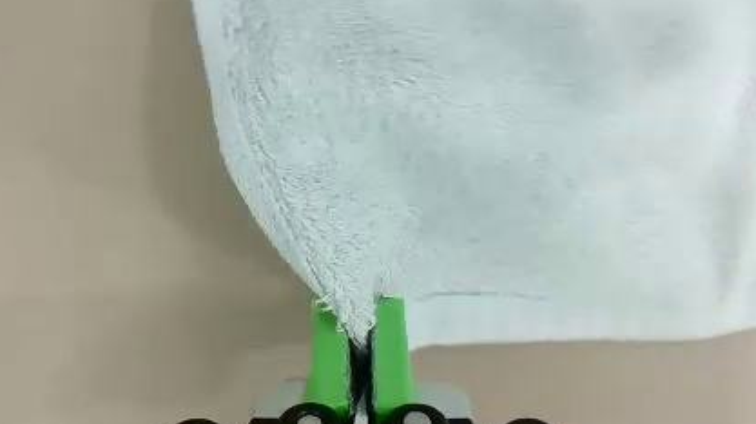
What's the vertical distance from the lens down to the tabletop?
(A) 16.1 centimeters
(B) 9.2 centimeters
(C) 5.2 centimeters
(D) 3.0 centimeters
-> (A)
